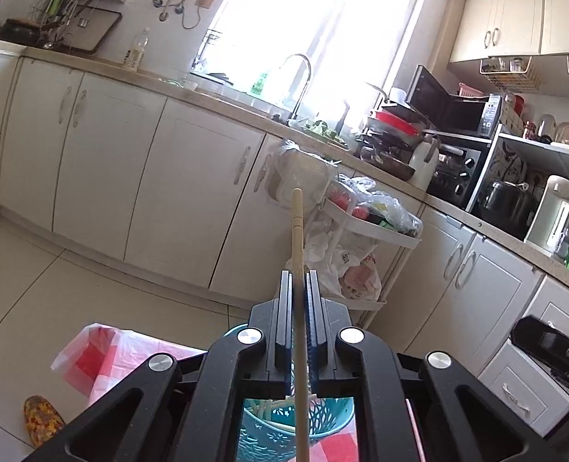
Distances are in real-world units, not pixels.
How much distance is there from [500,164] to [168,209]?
1.46 metres

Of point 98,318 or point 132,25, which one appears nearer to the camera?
point 98,318

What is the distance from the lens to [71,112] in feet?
2.50

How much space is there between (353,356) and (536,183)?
159.0cm

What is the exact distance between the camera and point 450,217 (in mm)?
983

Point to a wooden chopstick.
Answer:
[298,240]

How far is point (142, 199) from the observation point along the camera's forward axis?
3.115 ft

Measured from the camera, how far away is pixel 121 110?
0.81 meters

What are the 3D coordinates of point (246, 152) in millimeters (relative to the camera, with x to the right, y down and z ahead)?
(-132, -268, 954)

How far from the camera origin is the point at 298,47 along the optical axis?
4.485ft

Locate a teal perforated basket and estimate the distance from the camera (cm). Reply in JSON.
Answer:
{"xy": [259, 439], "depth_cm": 17.8}

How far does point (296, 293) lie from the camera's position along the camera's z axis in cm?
11.5

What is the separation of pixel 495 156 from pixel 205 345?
1.46 m

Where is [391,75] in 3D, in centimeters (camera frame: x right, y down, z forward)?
(65.0, -94.0, 147.0)

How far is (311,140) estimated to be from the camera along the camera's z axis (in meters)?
0.97

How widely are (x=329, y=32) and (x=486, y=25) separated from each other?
39.06 inches

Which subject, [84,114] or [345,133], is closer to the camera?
[84,114]

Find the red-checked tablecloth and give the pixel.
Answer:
(333, 453)

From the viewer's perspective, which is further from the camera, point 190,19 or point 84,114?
point 190,19

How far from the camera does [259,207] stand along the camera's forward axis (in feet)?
3.38
